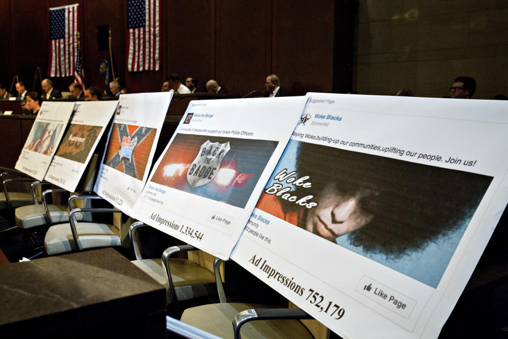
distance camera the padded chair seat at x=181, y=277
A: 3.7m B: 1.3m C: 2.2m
A
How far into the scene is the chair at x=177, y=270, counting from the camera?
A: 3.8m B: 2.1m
A
